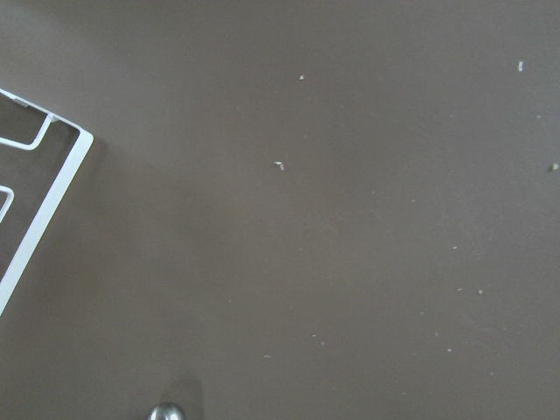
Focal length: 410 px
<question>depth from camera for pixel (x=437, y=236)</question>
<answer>26.1 centimeters</answer>
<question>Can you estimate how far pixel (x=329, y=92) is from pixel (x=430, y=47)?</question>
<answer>7.6 centimeters</answer>
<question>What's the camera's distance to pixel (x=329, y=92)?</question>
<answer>27.6 centimeters</answer>
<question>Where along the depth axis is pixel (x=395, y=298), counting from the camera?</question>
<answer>25.7 centimeters</answer>
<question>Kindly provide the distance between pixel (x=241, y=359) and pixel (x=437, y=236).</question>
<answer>14.7 centimeters</answer>
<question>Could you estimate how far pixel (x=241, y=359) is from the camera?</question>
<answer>25.5 centimeters</answer>
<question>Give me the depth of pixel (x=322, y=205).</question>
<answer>26.6 centimeters</answer>
